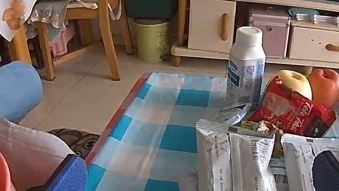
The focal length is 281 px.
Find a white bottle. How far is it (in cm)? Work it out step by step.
Position in the image: (246, 68)
Opposite edges: (227, 64), (264, 68)
Span in pixels = √((264 - 227)² + (68 - 64)²) = 37 px
True span ≈ 5.8 cm
Depth = focal length · true span / span in pixels = 281 · 5.8 / 37 = 44.0 cm
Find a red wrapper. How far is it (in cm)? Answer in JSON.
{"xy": [291, 114], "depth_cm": 38.5}
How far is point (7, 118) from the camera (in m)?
0.522
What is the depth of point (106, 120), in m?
1.178
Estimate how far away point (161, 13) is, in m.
1.555
